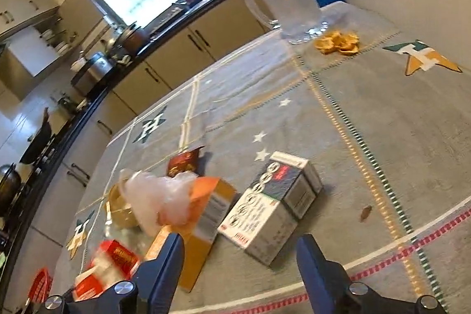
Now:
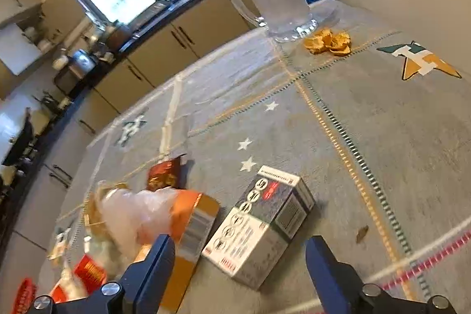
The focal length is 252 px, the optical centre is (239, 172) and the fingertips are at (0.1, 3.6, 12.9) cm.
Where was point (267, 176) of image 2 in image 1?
[278, 160]
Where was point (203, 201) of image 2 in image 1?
[220, 186]
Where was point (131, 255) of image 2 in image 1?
[151, 235]
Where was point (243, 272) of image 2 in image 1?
[255, 246]
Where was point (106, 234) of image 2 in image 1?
[126, 220]
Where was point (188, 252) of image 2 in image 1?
[205, 235]
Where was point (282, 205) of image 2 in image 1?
[292, 184]
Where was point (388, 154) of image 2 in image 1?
[391, 142]
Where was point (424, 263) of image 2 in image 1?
[424, 239]
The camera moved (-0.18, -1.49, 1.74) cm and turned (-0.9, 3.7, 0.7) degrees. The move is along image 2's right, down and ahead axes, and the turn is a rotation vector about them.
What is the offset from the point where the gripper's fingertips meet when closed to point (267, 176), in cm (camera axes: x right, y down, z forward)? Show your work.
In image 1: (278, 160)
Lens distortion: small
With the camera's turn undone = (278, 160) rotated by (0.9, -3.7, -0.7) degrees = (261, 156)
Disparity in y = 156 - 176 = -20 px
Pixels from centre = 156 - 172 = -16 px
Depth = (focal length * move down - pixels from centre * move ahead) / disparity = (252 * (-1.49) - (-16) * 1.74) / (-20) = (-375.48 - (-27.84)) / (-20) = -347.64 / (-20) = 17.4 cm
Right of the camera = (x - centre x) * depth / focal length = (267 - 239) * 17.4 / 252 = 1.9 cm
Down from the camera = (y - centre y) * depth / focal length = (176 - 172) * 17.4 / 252 = 0.3 cm
From the fingertips = (right, down, depth) - fingertips = (1.9, 0.3, 17.4) - (0.1, 3.6, 12.9) = (1.8, -3.3, 4.5) cm
Would closing now pinch that exact spot? no
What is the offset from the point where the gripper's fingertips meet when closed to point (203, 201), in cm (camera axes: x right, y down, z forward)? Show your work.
In image 1: (220, 186)
Lens distortion: small
With the camera's turn undone = (220, 186) rotated by (0.9, -3.7, -0.7) degrees = (204, 182)
Disparity in y = 182 - 201 = -19 px
Pixels from centre = 182 - 172 = 10 px
Depth = (focal length * move down - pixels from centre * move ahead) / disparity = (252 * (-1.49) - 10 * 1.74) / (-19) = (-375.48 - 17.4) / (-19) = -392.88 / (-19) = 20.7 cm
Right of the camera = (x - centre x) * depth / focal length = (203 - 239) * 20.7 / 252 = -3.0 cm
Down from the camera = (y - centre y) * depth / focal length = (201 - 172) * 20.7 / 252 = 2.4 cm
From the fingertips = (right, down, depth) - fingertips = (-3.0, 2.4, 20.7) - (0.1, 3.6, 12.9) = (-3.1, -1.2, 7.8) cm
Would closing now pinch that exact spot? no
